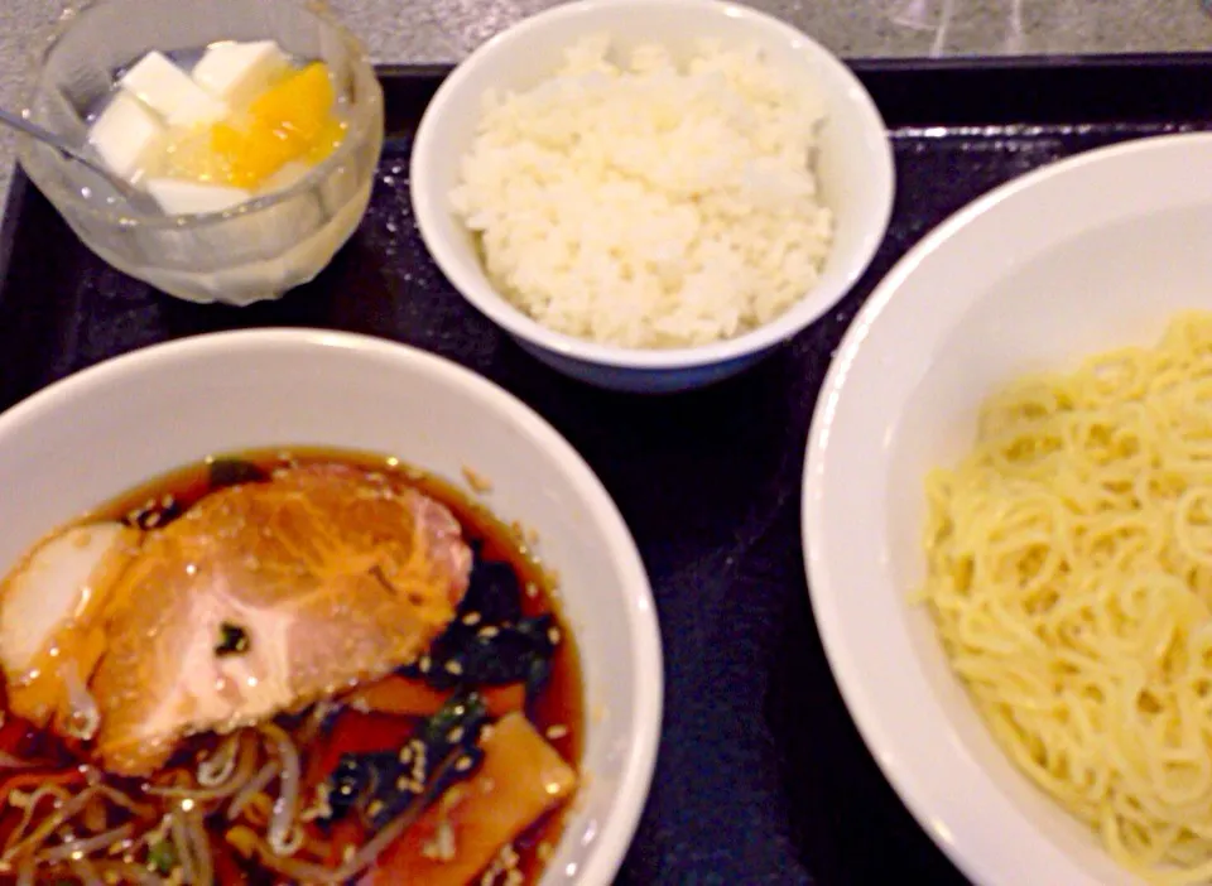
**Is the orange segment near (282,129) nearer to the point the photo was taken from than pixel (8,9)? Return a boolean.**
True

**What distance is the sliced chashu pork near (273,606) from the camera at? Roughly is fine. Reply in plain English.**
The camera depth at the sliced chashu pork near (273,606) is 14 in.

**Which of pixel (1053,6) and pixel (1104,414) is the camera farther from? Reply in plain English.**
Seen from the camera, of pixel (1053,6) and pixel (1104,414) the further one is pixel (1053,6).

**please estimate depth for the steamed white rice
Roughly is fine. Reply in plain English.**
From the lens, the steamed white rice is about 16 in away.

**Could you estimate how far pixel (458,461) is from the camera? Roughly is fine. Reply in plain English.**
As far as I can tell, pixel (458,461) is 14 in from the camera.

